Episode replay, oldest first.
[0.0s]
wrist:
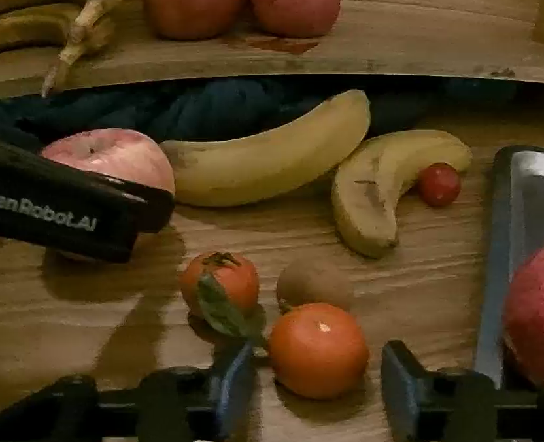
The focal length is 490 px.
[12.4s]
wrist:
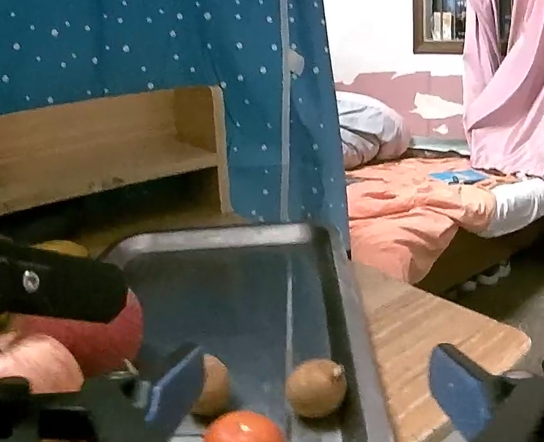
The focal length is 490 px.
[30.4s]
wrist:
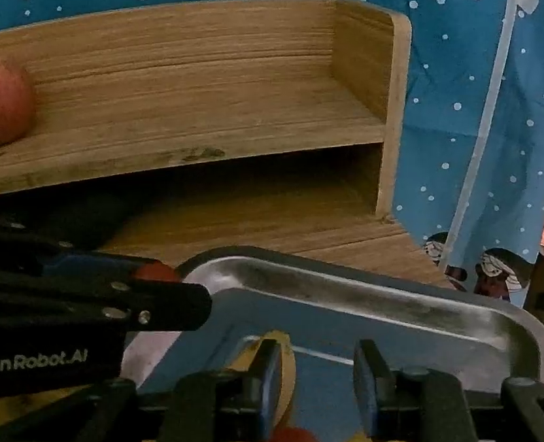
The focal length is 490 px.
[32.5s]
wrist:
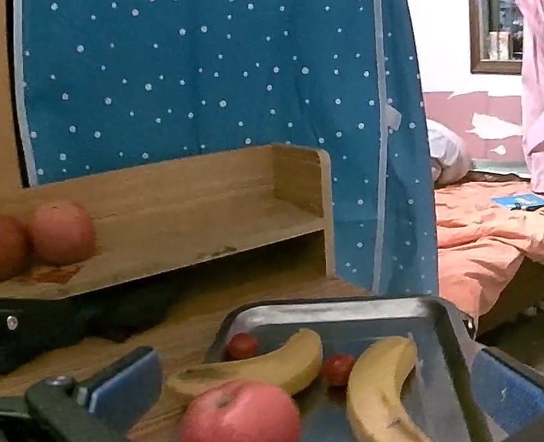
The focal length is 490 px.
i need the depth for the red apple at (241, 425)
About 23.2 cm from the camera.

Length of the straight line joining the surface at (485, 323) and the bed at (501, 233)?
It comes to 28.9 cm.

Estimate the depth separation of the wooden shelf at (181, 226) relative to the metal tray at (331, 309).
It's 8.2 cm deeper.

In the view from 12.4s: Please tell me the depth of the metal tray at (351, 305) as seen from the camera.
28.2 cm.

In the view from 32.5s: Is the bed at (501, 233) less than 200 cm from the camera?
Yes.

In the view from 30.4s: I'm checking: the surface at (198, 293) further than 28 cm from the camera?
No.

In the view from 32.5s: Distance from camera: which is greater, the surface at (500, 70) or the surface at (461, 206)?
The surface at (500, 70) is the farther one.

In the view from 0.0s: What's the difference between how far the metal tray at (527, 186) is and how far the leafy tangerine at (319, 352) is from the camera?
13.8 cm.

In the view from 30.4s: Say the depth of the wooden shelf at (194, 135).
Looks like 28.8 cm.

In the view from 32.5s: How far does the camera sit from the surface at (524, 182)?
I'd estimate 206.4 cm.

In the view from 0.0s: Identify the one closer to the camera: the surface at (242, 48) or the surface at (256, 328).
I'd say the surface at (256, 328).

